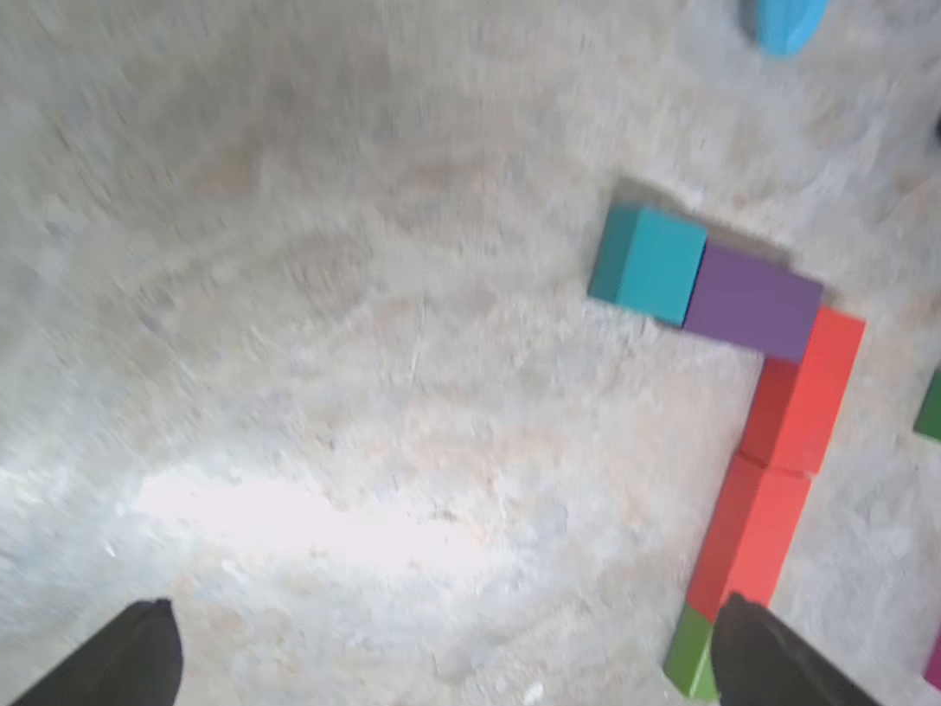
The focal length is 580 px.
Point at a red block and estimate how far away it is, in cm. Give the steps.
Pixel: (802, 389)
Endpoints: (776, 467), (826, 307)
Apparent span = √((826 − 776)² + (467 − 307)²) = 168 px
Real span ≈ 5.8 cm
Depth = focal length × real span / apparent span = 580 × 5.8 / 168 = 20.0 cm
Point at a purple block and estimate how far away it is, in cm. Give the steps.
Pixel: (756, 306)
Endpoints: (740, 345), (766, 262)
Apparent span = √((766 − 740)² + (345 − 262)²) = 87 px
Real span ≈ 2.7 cm
Depth = focal length × real span / apparent span = 580 × 2.7 / 87 = 18.0 cm
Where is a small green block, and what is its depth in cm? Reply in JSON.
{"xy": [692, 642], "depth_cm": 22.3}
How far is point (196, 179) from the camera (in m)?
0.140
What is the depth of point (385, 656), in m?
0.182
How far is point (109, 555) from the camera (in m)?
0.147
